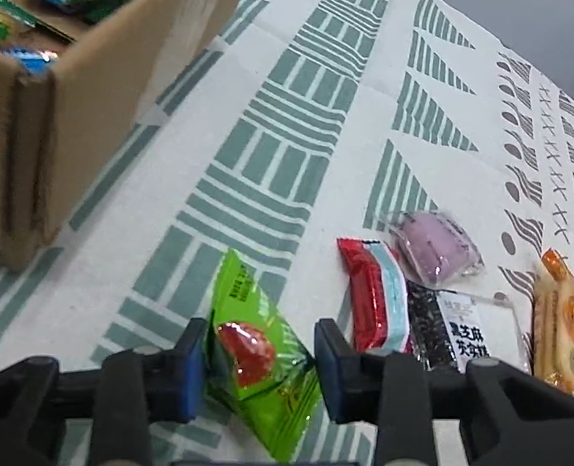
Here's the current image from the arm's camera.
Quick one: depth of the spot at pixel [157, 231]? Answer in a sentence. Answer: The distance from the camera to the spot at pixel [157, 231] is 7.7 inches.
Relative to the spot at pixel [510, 199], how far back does the spot at pixel [529, 81] sit? Answer in a sentence. Answer: The camera's distance to the spot at pixel [529, 81] is greater than its distance to the spot at pixel [510, 199] by 5.0 inches.
Which has the larger depth value, the spot at pixel [459, 153] or the spot at pixel [24, 327]? Answer in a sentence. Answer: Comparing the spot at pixel [24, 327] and the spot at pixel [459, 153], the more distant object is the spot at pixel [459, 153].
The spot at pixel [24, 327] to the spot at pixel [510, 199], how far? Answer in a sentence. Answer: The direct distance between the spot at pixel [24, 327] and the spot at pixel [510, 199] works out to 12.2 inches.
distance camera the spot at pixel [572, 24]
Answer in a sentence. Answer: The spot at pixel [572, 24] sits 47.7 inches from the camera.
Estimate, in the real 3D scene, the distance from the spot at pixel [529, 81] to the spot at pixel [157, 231]. Answer in a sentence. Answer: From the spot at pixel [529, 81] to the spot at pixel [157, 231] it is 17.0 inches.
Less than 6 inches from the camera: is that where the spot at pixel [395, 342] is? Answer: no
